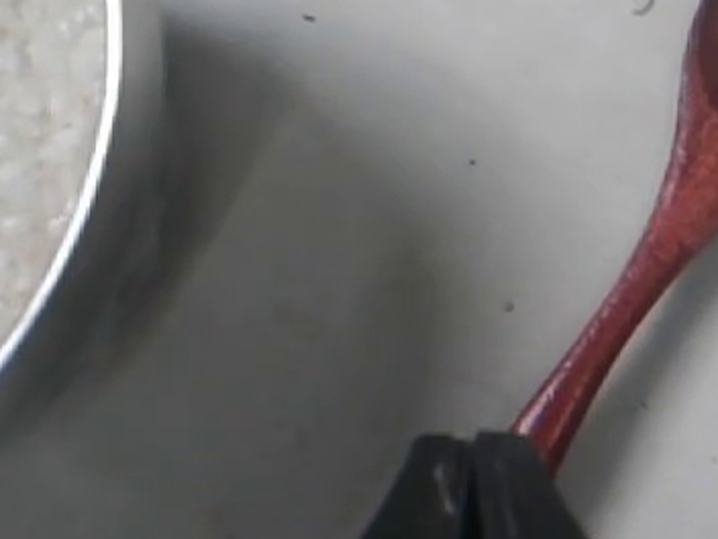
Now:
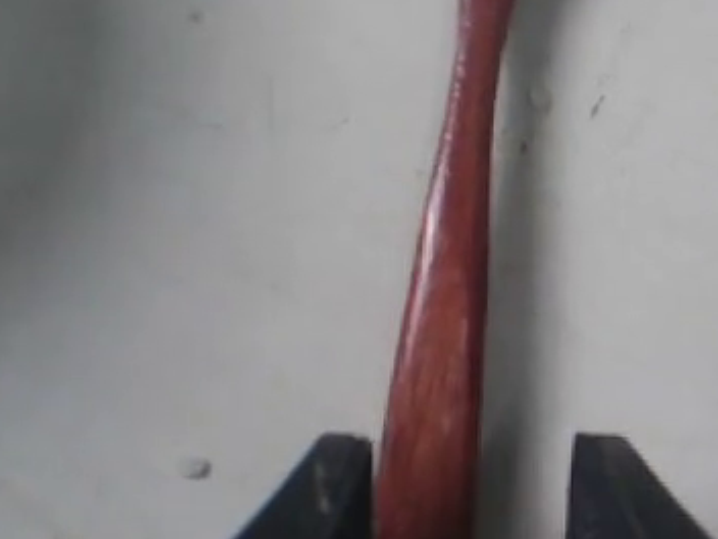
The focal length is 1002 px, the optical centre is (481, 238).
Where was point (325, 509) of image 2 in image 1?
on the gripper
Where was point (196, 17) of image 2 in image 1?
[505, 305]
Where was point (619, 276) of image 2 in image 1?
out of view
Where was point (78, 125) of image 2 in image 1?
[410, 405]
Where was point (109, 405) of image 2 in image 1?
out of view
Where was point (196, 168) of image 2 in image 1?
hidden
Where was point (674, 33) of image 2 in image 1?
out of view
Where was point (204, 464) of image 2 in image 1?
out of view
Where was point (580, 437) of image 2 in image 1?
on the gripper
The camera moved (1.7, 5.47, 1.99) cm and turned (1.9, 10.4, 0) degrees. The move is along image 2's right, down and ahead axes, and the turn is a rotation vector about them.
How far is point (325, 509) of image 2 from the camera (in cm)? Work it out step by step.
In image 1: it moves with the camera, so can't triangulate
Depth by eye ≈ 9.5 cm
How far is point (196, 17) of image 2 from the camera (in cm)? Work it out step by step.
In image 1: (505, 305)
Lens distortion: small
Without the rotation = (505, 305) rotated by (-1.9, -10.4, 0) degrees = (322, 340)
Parallax in y = 340 − 17 = 323 px
Pixels from centre = 340 − 238 = 102 px
Depth = (focal length × move down − pixels from centre × move ahead) ÷ parallax = (1002 × 5.47 − 102 × 1.99) ÷ 323 = (5480.94 − 202.98) ÷ 323 = 5277.96 ÷ 323 = 16.3 cm
